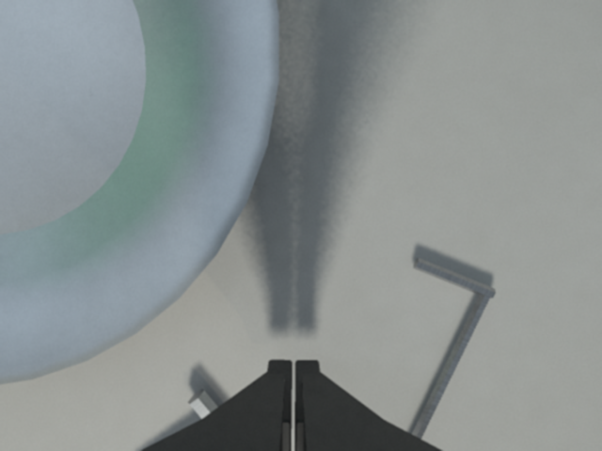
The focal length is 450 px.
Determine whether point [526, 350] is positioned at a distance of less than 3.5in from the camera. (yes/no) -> no
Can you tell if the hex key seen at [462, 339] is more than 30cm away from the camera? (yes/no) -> no
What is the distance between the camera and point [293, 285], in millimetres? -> 133mm
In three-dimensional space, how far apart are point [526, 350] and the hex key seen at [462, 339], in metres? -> 0.022m
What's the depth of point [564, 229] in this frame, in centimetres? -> 13.1cm
